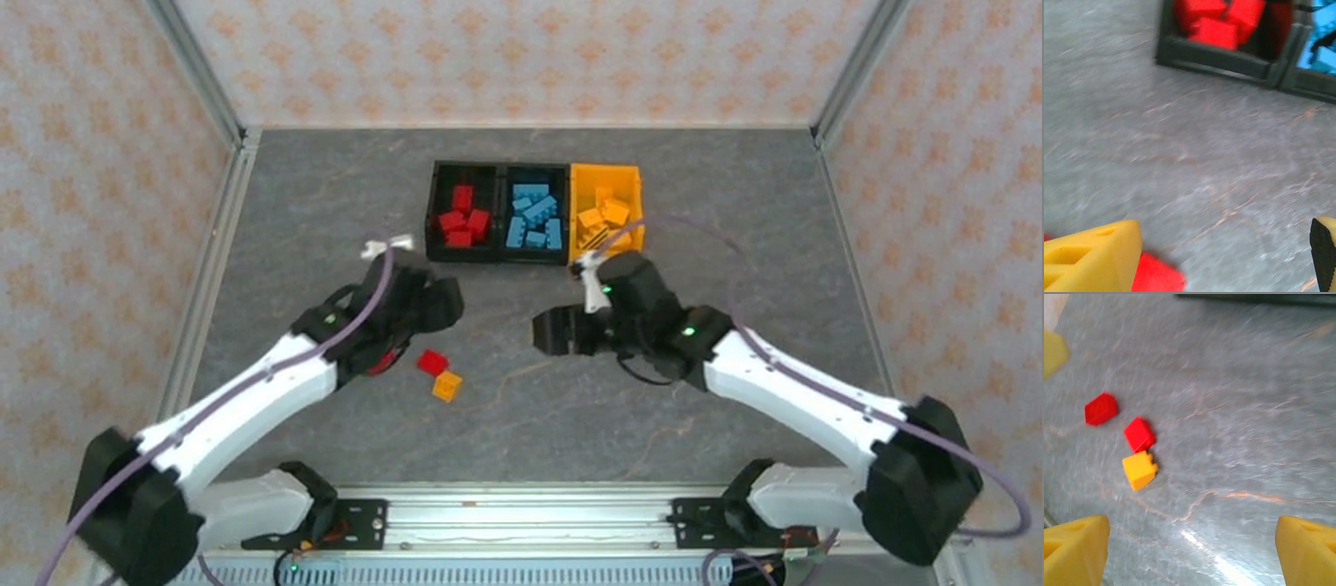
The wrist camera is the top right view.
### 0.1 m forward along the gripper axis — would that still leave it short of the red brick seen at <1156, 275>? Return a boolean.
False

### From the jaws, how far left or right is the red brick seen at <1156, 275> in m? Roughly is fine.
Left 0.05 m.

